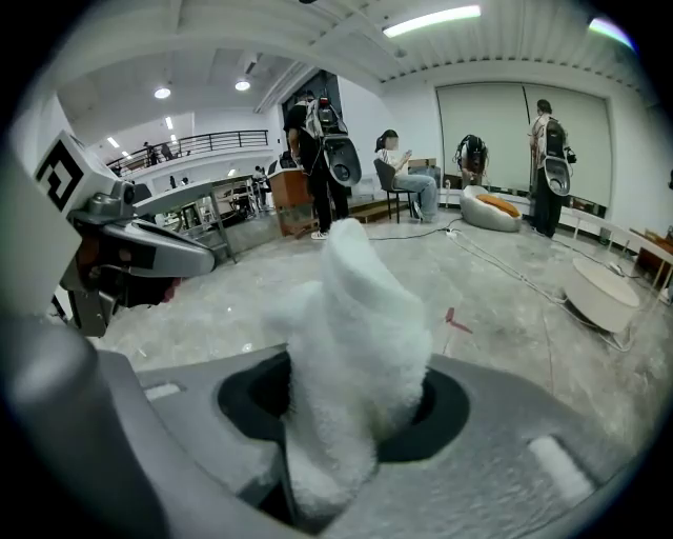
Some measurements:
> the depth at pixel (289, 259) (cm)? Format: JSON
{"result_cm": 126.2}
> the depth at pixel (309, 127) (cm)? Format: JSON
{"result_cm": 108.6}
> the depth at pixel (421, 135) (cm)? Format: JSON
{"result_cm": 254.5}
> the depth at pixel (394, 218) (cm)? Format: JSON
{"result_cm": 224.2}
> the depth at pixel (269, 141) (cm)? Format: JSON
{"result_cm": 603.8}
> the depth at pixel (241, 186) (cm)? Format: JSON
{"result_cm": 345.2}
